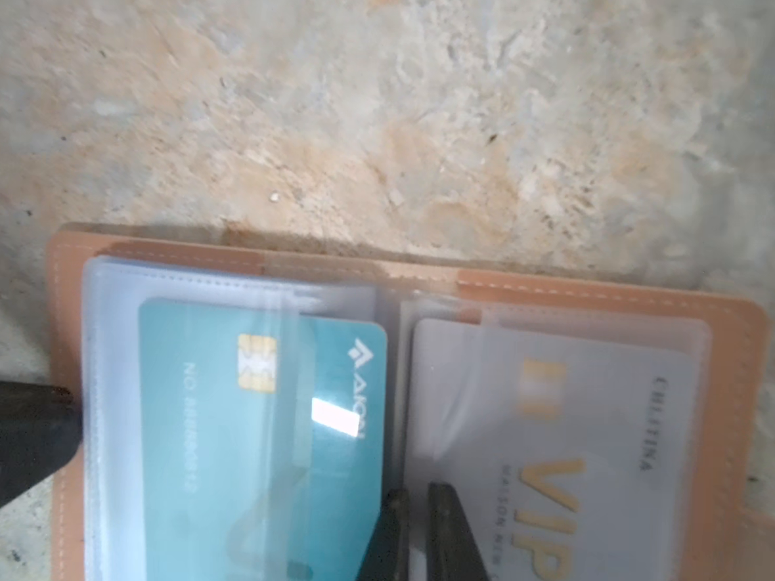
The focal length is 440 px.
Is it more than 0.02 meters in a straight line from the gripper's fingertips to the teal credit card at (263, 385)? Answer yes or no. Yes
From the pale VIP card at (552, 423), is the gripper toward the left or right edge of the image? Left
